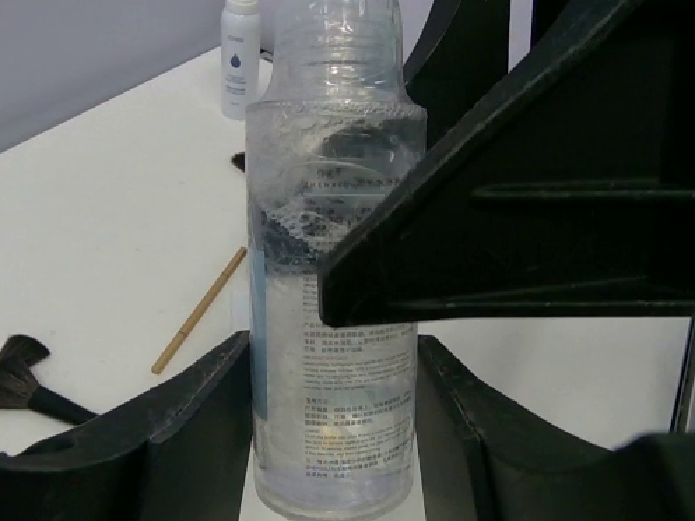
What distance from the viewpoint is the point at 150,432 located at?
80 mm

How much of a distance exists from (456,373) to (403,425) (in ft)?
0.07

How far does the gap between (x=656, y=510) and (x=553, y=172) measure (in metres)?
0.08

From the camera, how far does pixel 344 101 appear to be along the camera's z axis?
107 mm

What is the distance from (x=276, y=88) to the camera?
116 millimetres

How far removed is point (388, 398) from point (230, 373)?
0.112 feet

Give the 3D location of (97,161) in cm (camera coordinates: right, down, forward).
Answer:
(-26.7, -10.6, 59.0)

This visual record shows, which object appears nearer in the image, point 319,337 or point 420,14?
point 319,337

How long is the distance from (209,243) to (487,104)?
0.46 meters

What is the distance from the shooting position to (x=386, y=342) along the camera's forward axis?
114 mm

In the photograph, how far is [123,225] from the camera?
0.53m

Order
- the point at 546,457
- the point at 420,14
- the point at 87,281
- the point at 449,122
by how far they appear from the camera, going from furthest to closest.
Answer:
1. the point at 420,14
2. the point at 87,281
3. the point at 449,122
4. the point at 546,457

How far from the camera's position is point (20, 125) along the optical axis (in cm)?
61.9

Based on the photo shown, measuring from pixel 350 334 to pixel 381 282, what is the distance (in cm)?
1.8

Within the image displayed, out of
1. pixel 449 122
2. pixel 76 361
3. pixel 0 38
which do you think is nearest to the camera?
pixel 449 122

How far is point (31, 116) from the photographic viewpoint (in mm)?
626

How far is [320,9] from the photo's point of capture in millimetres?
110

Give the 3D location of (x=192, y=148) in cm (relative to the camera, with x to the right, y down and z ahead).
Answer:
(-17.6, -12.7, 62.9)

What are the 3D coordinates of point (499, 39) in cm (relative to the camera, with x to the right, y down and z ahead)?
(4.3, -6.2, 15.5)

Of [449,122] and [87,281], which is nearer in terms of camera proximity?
[449,122]

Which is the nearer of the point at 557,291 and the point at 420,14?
the point at 557,291

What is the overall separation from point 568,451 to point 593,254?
50 millimetres

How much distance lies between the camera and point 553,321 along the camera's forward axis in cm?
53.4
